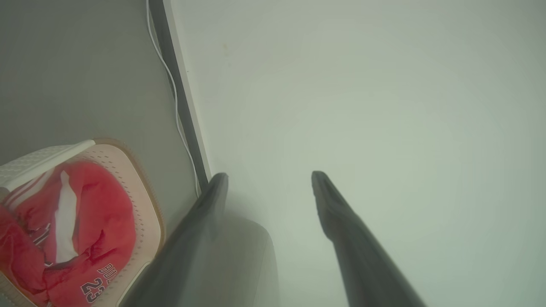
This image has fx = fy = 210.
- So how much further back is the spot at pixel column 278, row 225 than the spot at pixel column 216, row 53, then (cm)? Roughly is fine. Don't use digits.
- Thirty-two centimetres.
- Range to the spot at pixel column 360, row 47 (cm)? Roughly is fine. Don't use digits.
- Fifty-three centimetres.
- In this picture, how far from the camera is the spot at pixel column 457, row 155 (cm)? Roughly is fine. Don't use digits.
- Sixty-two centimetres.
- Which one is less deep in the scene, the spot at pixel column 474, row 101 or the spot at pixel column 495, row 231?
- The spot at pixel column 474, row 101.
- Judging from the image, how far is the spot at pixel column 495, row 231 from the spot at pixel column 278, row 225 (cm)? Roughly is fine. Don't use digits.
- Eighty-one centimetres.
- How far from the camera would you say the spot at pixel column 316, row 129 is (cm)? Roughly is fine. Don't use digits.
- Sixty-seven centimetres.
